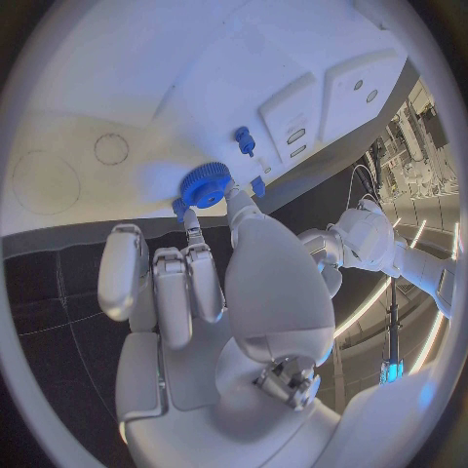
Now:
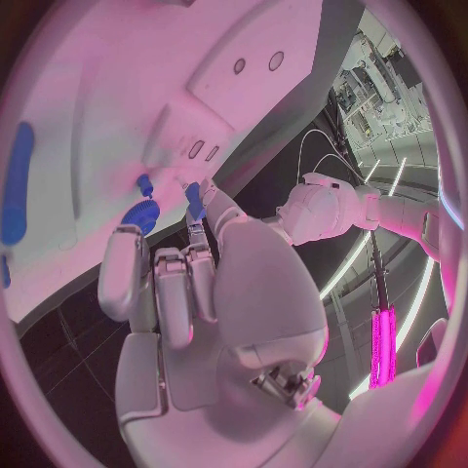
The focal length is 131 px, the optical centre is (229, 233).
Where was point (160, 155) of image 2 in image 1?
[279, 116]
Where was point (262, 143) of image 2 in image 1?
[319, 167]
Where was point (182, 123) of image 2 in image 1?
[309, 100]
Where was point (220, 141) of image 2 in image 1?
[310, 142]
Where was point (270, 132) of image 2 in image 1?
[329, 158]
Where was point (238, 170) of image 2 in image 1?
[290, 185]
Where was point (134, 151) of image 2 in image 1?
[265, 89]
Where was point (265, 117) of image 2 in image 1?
[337, 141]
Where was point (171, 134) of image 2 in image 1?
[299, 102]
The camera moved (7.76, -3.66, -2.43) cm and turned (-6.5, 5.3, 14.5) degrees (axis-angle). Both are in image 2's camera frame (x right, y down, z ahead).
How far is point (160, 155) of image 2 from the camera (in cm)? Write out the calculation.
In image 1: (279, 116)
Lens distortion: too large to triangulate
Estimated depth ≈ 10.6 cm
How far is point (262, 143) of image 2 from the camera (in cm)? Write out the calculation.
In image 1: (319, 167)
Lens distortion: too large to triangulate
Estimated depth ≈ 30.6 cm
